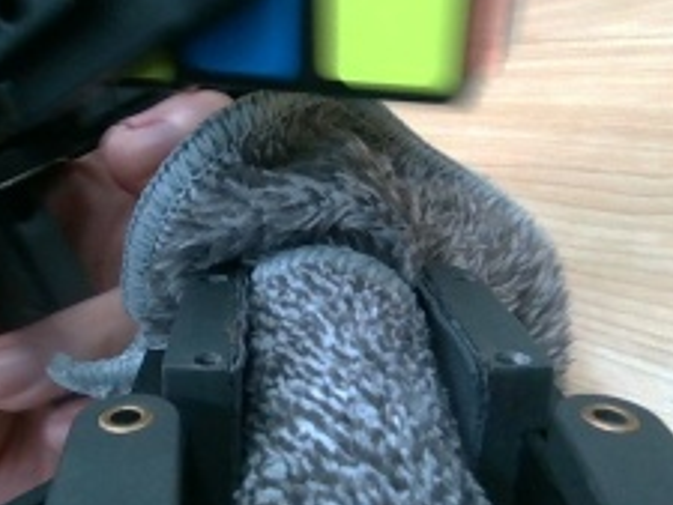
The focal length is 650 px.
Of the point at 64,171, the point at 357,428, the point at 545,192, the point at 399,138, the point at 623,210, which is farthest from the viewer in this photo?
the point at 545,192

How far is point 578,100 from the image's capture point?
0.306 meters

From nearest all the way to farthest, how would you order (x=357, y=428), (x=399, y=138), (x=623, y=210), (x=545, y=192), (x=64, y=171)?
(x=357, y=428)
(x=399, y=138)
(x=64, y=171)
(x=623, y=210)
(x=545, y=192)

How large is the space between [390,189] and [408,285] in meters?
0.014

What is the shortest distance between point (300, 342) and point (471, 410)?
0.074 ft

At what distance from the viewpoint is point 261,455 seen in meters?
0.073

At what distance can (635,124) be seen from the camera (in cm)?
27.2

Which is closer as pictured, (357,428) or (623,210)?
(357,428)

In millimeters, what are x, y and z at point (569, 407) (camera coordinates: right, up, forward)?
(26, -18, 76)

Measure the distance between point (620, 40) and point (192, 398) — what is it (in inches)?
12.32

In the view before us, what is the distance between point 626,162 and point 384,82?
0.689 feet

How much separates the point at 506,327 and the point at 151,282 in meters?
0.050

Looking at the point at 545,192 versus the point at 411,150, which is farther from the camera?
the point at 545,192

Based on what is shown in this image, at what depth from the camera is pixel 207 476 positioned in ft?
0.232

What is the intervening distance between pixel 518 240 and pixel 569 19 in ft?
0.944

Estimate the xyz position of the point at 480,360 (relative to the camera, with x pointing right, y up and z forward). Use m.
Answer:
(0.017, -0.013, 0.079)

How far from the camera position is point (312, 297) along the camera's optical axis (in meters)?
0.088

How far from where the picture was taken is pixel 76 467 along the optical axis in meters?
0.060

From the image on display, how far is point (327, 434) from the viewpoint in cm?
7.5

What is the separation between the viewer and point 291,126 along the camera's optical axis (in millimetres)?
92

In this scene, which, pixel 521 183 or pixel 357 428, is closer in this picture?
pixel 357 428

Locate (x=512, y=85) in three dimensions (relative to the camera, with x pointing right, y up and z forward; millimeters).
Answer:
(90, 86, 348)

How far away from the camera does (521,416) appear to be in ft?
0.255
